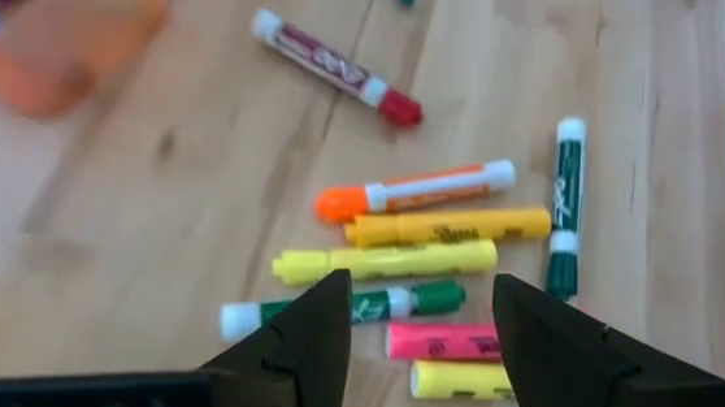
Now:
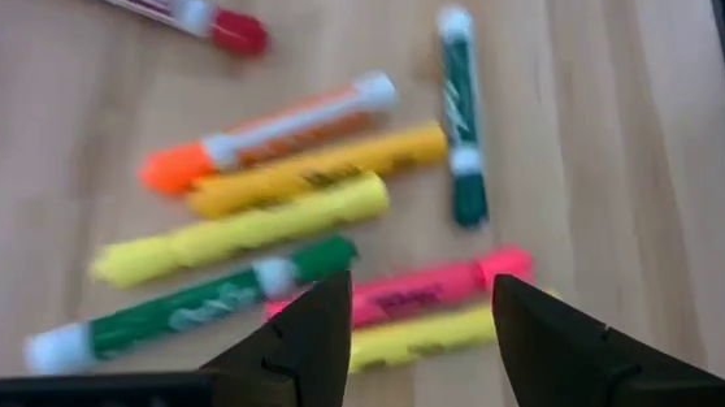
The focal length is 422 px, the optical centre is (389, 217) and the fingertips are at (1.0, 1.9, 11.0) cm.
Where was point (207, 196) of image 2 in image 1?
[360, 229]
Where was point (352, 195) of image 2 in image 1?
[469, 251]
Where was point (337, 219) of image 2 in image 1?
[454, 267]
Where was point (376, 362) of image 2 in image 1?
[464, 392]
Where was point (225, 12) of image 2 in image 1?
[394, 91]
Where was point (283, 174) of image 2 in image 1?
[419, 223]
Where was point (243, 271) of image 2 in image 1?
[375, 292]
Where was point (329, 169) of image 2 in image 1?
[454, 226]
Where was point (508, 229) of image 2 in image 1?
[591, 306]
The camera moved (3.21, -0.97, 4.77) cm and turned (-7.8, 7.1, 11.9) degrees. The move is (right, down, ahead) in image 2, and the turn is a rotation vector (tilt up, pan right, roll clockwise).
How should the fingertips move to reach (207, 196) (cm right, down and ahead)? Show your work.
In image 1: (360, 229)
Lens distortion: small
Corrected for the turn = (360, 229) rotated by (7.8, -7.1, -11.9) degrees = (304, 183)
Parallax in x = 304 - 207 = 97 px
Pixels from centre = 304 - 389 = -85 px
Depth = (focal length × move right - pixels from centre × move ahead) / parallax = (422 × 3.21 - (-85) × 4.77) / 97 = (1354.62 - (-405.45)) / 97 = 1760.07 / 97 = 18.1 cm
Right of the camera = (x - centre x) × depth / focal length = (207 - 389) × 18.1 / 422 = -7.8 cm
Down from the camera = (y - centre y) × depth / focal length = (196 - 217) × 18.1 / 422 = -0.9 cm
Offset = (right, down, depth) - fingertips = (-7.8, -0.9, 18.1) - (1.0, 1.9, 11.0) = (-8.8, -2.8, 7.1) cm
Between the fingers? no
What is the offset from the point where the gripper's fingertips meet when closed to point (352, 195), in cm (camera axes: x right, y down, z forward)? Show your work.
In image 1: (469, 251)
Lens distortion: small
Corrected for the turn = (469, 251) rotated by (7.8, -7.1, -11.9) degrees = (415, 182)
Parallax in x = 415 - 352 = 63 px
Pixels from centre = 415 - 389 = 26 px
Depth = (focal length × move right - pixels from centre × move ahead) / parallax = (422 × 3.21 - 26 × 4.77) / 63 = (1354.62 - 124.02) / 63 = 1230.6 / 63 = 19.5 cm
Right of the camera = (x - centre x) × depth / focal length = (352 - 389) × 19.5 / 422 = -1.7 cm
Down from the camera = (y - centre y) × depth / focal length = (195 - 217) × 19.5 / 422 = -1.0 cm
Offset = (right, down, depth) - fingertips = (-1.7, -1.0, 19.5) - (1.0, 1.9, 11.0) = (-2.7, -2.9, 8.5) cm
Between the fingers? no
